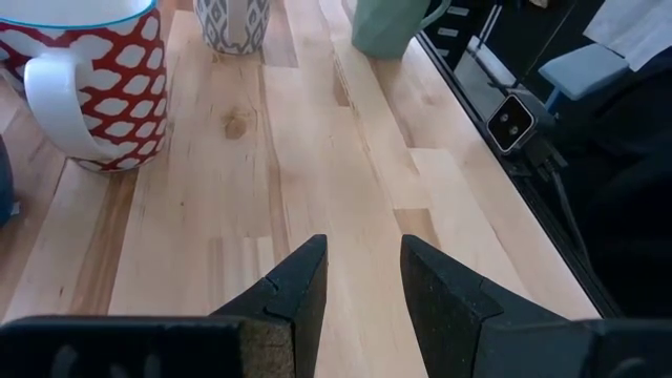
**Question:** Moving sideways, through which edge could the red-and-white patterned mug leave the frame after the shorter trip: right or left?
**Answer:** Left

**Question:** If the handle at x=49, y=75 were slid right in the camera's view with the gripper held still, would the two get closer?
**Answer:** Yes

